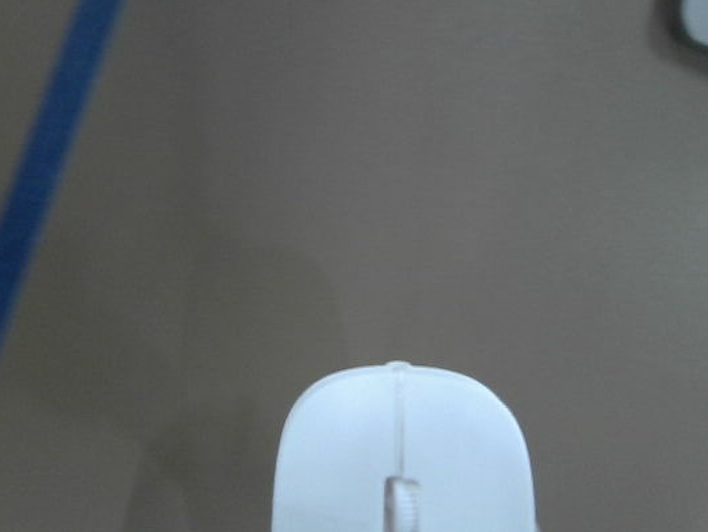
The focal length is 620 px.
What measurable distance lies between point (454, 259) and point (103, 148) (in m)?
0.110

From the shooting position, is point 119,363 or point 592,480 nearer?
point 119,363

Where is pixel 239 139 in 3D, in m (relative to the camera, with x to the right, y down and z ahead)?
(-0.033, -0.037, 0.178)

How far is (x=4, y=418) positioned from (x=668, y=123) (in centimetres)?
23.2

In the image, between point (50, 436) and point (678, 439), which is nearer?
point (50, 436)

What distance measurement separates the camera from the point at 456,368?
8.03 inches

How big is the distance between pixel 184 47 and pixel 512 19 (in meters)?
0.105

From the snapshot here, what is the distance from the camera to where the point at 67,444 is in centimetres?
17.2

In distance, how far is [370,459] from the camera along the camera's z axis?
12.7 centimetres

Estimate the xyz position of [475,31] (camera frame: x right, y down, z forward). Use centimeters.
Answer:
(3.9, -7.5, 19.6)

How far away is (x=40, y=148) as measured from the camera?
16.3 centimetres

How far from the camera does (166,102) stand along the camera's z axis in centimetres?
17.2

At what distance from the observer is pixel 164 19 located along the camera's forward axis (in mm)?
170

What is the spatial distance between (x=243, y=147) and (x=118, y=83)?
1.48 inches

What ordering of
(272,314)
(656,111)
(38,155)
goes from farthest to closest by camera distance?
(656,111) > (272,314) > (38,155)

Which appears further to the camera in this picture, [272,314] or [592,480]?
[592,480]

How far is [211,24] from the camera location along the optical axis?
6.83 inches

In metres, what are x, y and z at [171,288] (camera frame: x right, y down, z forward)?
(-0.052, 0.006, 0.176)

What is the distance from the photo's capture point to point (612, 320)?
0.220 m

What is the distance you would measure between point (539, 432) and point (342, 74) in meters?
0.137

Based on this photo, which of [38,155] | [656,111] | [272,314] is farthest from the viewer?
[656,111]

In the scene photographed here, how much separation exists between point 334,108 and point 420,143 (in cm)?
3.0

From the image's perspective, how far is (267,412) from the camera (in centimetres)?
18.8
